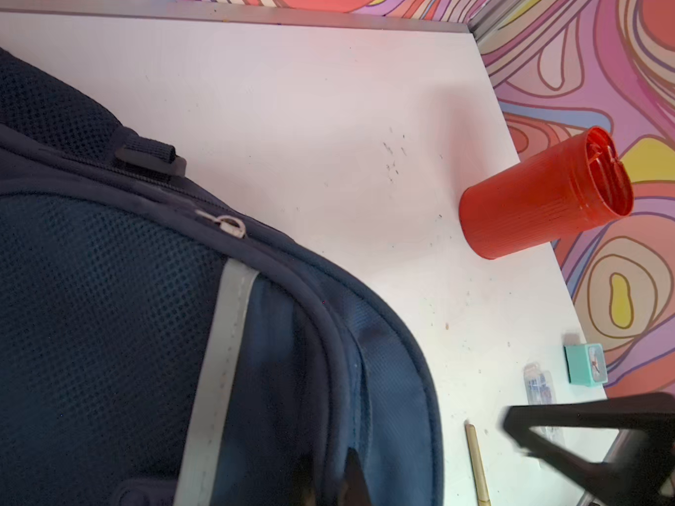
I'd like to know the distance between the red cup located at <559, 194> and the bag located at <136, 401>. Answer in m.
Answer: About 0.438 m
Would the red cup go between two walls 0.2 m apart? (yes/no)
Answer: Yes
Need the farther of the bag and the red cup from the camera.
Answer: The red cup
